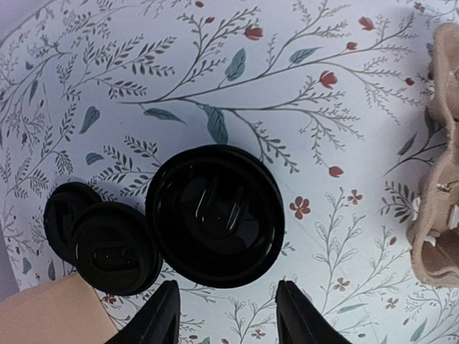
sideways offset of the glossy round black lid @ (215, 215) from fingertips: Left 8mm.
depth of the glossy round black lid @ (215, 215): 158mm.
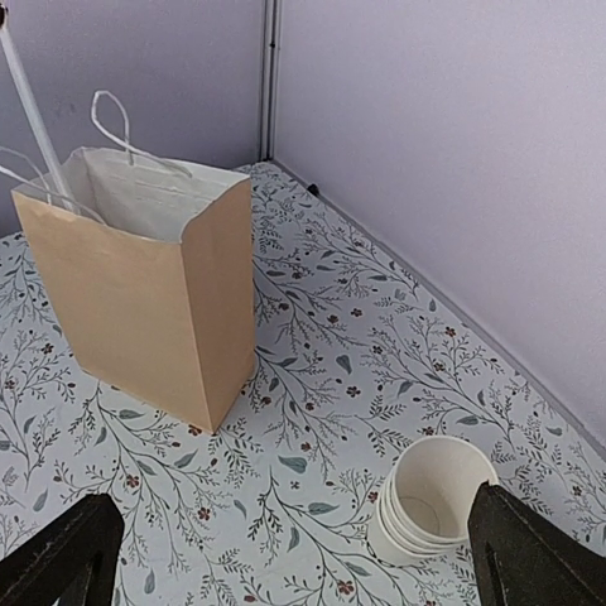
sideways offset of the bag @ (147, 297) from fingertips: Left 116mm.
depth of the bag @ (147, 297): 343mm.
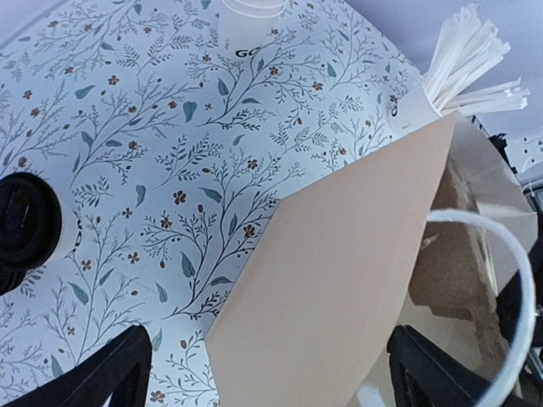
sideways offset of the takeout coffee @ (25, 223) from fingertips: Left 204mm.
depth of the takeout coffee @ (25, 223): 183mm.
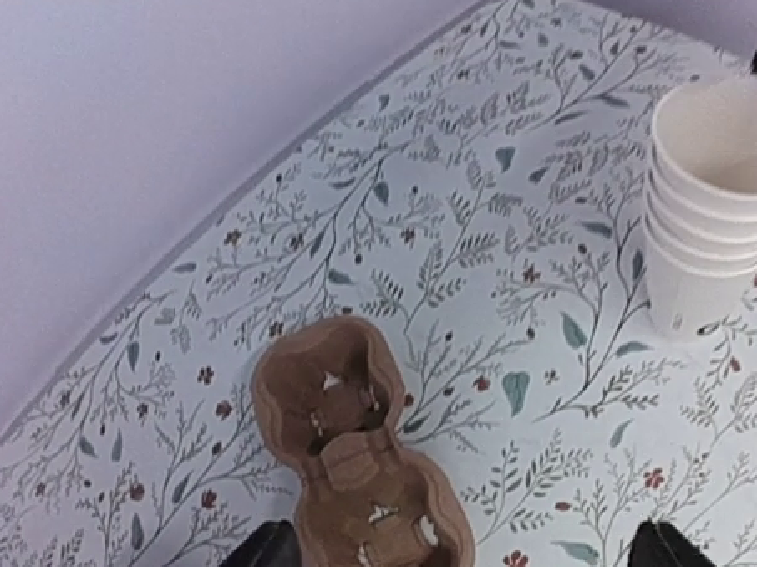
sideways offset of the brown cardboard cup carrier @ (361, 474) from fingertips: Left 65mm.
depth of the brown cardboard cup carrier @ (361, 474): 333mm.
